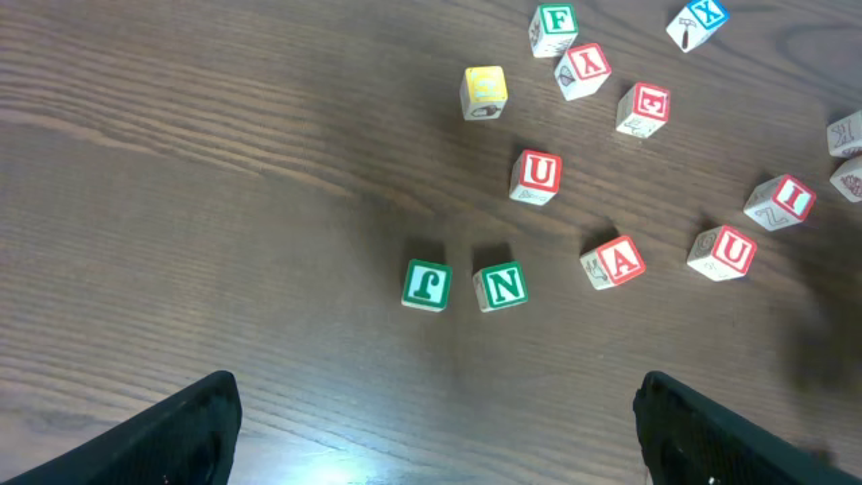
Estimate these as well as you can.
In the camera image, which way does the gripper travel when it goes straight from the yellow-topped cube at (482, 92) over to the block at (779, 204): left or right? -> right
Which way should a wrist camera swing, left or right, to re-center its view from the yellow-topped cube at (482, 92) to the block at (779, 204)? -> right
